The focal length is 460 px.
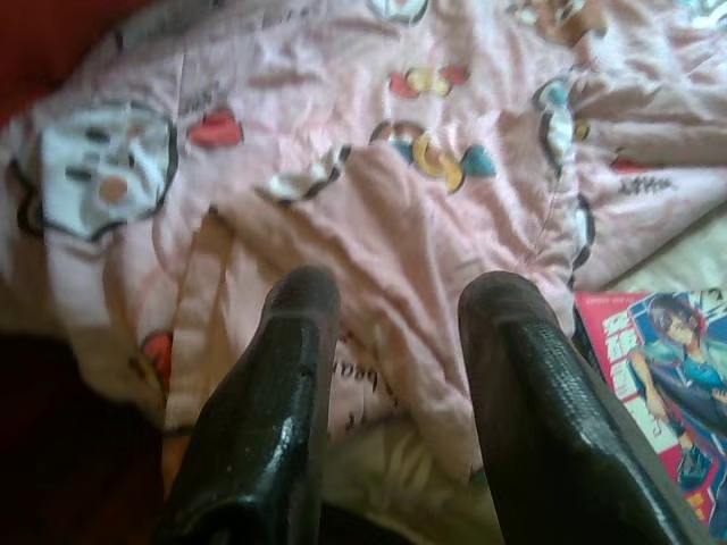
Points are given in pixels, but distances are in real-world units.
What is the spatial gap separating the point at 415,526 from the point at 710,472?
0.704 feet

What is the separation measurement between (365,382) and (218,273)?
0.13m

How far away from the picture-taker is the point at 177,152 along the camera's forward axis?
16.26 inches

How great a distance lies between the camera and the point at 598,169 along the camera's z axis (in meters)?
0.42

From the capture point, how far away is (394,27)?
561 millimetres

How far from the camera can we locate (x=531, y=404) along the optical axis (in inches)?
2.44

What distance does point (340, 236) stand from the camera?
1.034 ft

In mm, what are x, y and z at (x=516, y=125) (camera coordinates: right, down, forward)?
(145, -136, 417)

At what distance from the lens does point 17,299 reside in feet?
1.20

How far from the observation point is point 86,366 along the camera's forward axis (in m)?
0.35

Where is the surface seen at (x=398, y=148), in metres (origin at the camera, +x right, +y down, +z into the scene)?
(0.032, -0.105, 0.384)

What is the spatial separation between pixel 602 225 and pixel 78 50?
21.94 inches

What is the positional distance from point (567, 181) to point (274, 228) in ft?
0.80

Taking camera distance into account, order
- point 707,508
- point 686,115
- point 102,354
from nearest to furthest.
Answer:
point 707,508, point 102,354, point 686,115

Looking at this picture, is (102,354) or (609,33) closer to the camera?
(102,354)

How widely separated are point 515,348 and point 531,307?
11 millimetres

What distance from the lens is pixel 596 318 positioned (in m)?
0.34

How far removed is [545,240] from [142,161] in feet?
1.14

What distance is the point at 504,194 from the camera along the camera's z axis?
37.7cm

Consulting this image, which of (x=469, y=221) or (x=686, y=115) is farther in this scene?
(x=686, y=115)

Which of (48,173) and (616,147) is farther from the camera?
(616,147)

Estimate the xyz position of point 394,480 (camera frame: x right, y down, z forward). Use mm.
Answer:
(23, 142, 304)

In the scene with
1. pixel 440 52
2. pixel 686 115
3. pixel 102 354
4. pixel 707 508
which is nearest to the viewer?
pixel 707 508
